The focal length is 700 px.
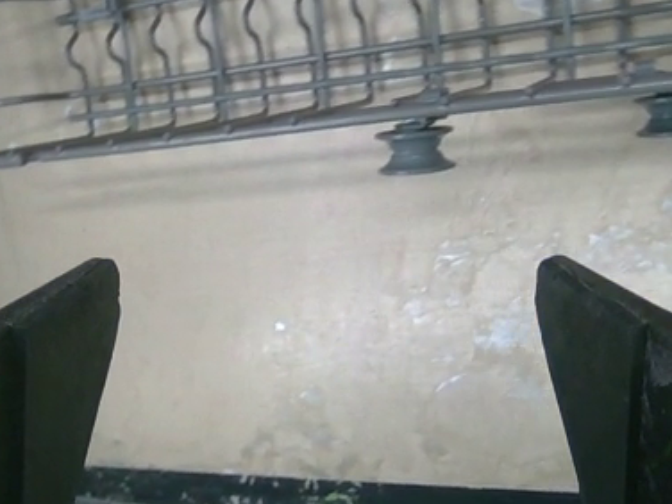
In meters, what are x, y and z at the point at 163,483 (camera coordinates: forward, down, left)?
(0.483, 0.155, 0.116)

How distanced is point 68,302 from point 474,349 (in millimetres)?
275

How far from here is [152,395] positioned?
0.460m

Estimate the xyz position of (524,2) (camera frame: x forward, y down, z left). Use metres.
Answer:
(0.309, -0.113, -0.085)

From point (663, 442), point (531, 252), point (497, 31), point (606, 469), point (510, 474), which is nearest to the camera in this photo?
point (663, 442)

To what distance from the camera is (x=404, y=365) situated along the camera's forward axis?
386 mm

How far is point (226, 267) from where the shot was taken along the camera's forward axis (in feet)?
1.348

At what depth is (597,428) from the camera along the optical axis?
11.9cm

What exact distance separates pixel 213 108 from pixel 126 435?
0.773 feet

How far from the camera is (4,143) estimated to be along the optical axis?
1.473ft

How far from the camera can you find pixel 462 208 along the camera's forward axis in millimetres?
349

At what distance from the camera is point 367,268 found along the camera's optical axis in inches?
14.88

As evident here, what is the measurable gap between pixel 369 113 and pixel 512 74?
101mm

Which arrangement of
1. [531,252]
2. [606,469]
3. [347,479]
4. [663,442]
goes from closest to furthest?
[663,442]
[606,469]
[531,252]
[347,479]

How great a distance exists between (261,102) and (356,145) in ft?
0.183

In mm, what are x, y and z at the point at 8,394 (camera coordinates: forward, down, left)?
(101, 20, 47)

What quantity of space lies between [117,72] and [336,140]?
14.0cm

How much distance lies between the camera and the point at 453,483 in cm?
39.5

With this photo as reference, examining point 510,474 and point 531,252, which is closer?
point 531,252

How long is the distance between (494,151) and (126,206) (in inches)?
8.83

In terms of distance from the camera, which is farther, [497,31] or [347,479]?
[347,479]

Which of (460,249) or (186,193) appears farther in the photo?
(186,193)

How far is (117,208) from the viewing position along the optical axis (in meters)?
0.429
